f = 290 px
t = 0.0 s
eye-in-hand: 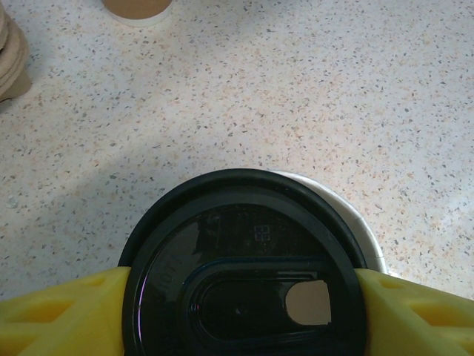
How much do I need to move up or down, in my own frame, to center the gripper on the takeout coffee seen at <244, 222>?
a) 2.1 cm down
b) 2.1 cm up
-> b
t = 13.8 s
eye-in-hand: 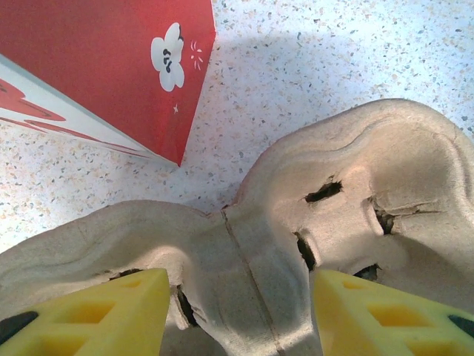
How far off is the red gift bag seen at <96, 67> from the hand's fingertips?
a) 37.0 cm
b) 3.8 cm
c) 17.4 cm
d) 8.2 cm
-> d
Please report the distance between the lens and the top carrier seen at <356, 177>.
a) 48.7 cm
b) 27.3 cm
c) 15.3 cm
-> c
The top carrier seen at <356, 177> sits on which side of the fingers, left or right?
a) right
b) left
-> a
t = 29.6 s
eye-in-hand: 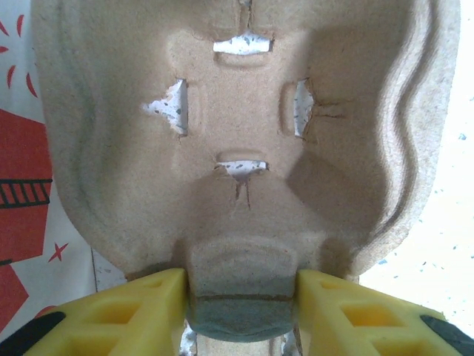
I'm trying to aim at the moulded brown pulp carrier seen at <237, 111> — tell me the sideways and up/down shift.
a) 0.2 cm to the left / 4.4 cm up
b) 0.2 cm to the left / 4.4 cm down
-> a
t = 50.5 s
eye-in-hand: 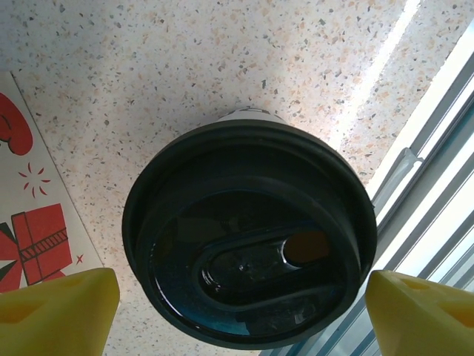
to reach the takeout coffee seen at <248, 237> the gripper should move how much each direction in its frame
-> 0.2 cm to the right / 1.7 cm up / 0.2 cm forward
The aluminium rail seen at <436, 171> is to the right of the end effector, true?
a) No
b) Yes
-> b
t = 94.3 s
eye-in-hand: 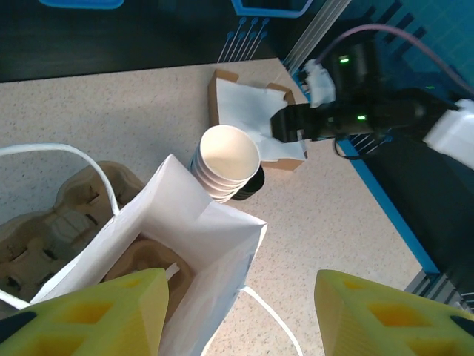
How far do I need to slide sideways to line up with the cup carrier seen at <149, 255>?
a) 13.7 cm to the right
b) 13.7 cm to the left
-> b
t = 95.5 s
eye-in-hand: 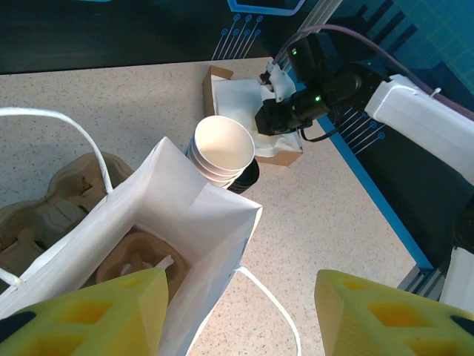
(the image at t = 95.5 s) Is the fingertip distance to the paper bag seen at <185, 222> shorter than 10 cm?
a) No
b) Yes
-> a
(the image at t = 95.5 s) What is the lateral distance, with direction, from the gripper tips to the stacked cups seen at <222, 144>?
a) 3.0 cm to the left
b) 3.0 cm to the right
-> a
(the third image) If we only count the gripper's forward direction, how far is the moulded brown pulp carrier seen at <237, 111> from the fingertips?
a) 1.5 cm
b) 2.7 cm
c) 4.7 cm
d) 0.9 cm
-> c
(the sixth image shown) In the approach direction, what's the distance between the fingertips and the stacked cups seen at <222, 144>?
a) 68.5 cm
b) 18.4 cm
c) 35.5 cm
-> c
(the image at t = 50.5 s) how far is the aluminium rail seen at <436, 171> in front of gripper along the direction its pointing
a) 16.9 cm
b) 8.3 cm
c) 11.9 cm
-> c
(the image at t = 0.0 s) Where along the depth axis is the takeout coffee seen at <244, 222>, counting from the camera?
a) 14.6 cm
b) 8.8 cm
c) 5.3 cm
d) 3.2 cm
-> b
